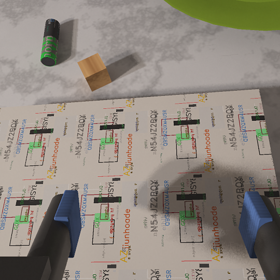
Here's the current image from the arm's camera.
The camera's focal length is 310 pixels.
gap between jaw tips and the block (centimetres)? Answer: 14.7
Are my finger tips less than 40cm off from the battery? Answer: yep
